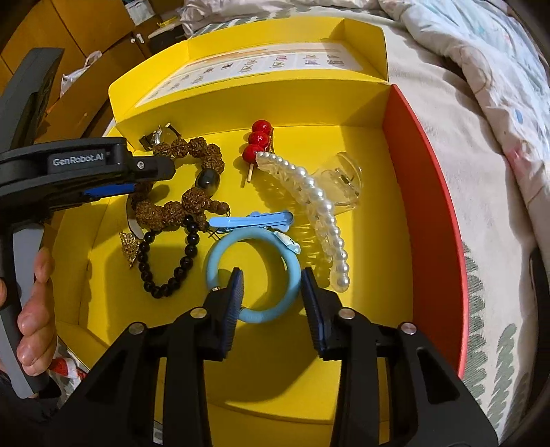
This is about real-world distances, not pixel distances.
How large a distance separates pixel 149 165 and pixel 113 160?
0.04m

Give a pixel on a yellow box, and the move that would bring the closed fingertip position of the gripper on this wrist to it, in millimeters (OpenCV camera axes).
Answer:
(371,309), offset (61, 19, -15)

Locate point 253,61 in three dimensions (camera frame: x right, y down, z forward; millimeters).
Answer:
(-23, -202, 213)

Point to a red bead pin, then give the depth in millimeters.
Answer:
[258, 141], 174 millimeters

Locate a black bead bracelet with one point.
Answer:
(165, 271)

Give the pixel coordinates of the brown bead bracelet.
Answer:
(203, 154)

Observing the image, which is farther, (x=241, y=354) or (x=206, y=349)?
(x=241, y=354)

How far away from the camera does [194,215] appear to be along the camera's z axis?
157mm

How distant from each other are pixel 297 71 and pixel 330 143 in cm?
7.9

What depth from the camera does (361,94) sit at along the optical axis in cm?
15.6

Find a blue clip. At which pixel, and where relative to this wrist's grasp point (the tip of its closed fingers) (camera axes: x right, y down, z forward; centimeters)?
(250,220), offset (-1.5, -3.7, 1.4)

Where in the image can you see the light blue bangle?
(292, 268)

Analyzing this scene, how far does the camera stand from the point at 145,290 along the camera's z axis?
149 millimetres

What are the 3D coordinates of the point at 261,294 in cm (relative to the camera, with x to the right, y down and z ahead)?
(-0.7, 4.7, 13.2)

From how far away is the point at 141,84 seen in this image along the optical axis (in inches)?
8.98

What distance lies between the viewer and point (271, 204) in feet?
0.53

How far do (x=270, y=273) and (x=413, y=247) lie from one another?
3.96 inches

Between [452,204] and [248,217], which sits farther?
[248,217]

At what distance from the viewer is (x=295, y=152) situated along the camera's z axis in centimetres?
18.2

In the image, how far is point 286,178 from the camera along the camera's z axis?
0.456 ft

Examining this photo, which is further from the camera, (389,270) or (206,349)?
(389,270)

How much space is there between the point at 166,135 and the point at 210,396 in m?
0.24

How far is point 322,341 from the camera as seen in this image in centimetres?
6.8
